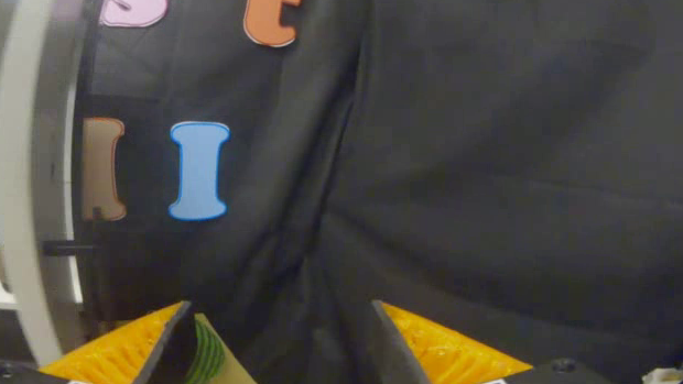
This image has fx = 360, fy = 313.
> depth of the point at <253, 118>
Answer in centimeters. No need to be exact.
roughly 85 cm
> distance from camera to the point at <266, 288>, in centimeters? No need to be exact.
roughly 103 cm
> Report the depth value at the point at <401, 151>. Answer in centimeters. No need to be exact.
roughly 82 cm
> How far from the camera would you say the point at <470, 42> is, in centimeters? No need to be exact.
roughly 69 cm
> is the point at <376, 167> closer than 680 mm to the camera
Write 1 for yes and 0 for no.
0
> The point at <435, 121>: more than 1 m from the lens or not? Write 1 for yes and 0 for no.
0
